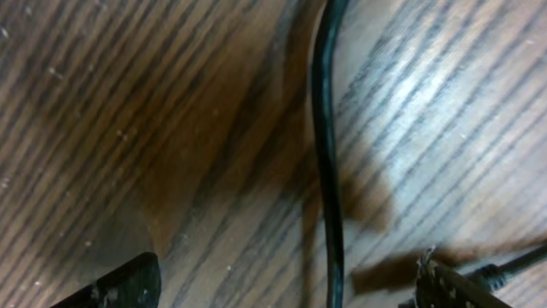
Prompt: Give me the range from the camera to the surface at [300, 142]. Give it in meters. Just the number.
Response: 0.088

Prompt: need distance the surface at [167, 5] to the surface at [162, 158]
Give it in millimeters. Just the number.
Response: 36

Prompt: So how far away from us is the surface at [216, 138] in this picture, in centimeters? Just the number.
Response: 8.5

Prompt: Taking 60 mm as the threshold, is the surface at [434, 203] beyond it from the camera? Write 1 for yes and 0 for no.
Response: 1

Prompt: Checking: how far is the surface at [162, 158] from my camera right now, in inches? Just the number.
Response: 3.4

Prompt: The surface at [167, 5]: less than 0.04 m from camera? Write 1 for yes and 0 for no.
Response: 0

